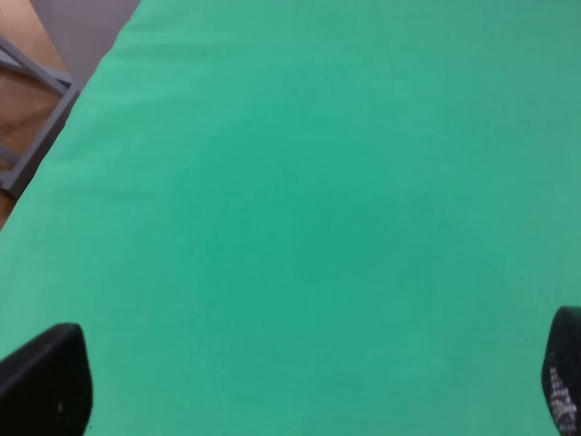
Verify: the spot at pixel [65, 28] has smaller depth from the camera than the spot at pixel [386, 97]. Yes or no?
No
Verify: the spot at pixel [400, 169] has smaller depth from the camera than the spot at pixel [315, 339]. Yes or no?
No
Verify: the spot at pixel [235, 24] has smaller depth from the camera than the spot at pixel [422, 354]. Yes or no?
No
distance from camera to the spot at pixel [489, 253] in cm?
37.3
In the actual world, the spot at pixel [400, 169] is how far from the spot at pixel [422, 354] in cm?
13.3
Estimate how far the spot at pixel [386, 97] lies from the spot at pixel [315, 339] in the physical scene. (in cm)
19.7
